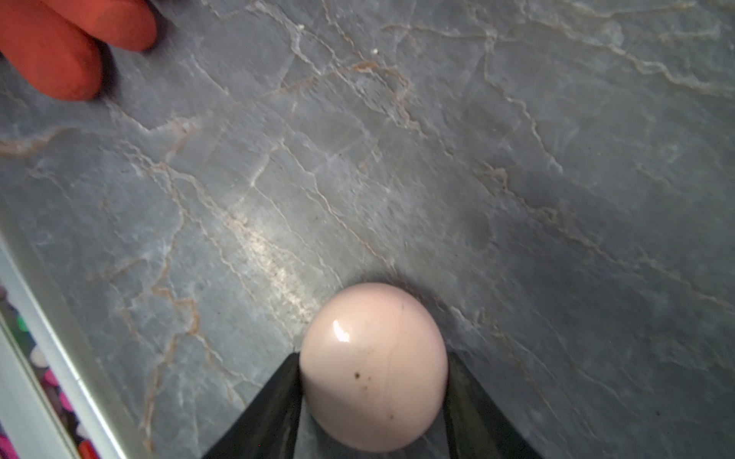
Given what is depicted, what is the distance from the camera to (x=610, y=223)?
0.320ft

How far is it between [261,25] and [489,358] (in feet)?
0.52

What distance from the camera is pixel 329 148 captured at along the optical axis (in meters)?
0.11

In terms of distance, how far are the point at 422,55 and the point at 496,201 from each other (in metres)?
0.06

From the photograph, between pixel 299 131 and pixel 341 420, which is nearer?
pixel 341 420

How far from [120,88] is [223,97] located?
48 millimetres

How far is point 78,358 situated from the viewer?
107 mm

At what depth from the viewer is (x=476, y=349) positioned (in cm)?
9.7

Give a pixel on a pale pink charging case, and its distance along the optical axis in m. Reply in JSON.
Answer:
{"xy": [374, 366], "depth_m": 0.078}

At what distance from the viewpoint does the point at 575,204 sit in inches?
3.89

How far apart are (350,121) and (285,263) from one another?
6.0cm

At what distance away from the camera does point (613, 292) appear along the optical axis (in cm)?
9.6

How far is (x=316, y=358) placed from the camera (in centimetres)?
8.2

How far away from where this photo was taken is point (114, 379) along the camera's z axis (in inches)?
4.13

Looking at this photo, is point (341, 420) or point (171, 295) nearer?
point (341, 420)

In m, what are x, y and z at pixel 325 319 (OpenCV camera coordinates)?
(-0.015, 0.031, 0.085)

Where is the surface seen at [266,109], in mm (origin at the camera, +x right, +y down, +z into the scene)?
(-45, -44, 109)
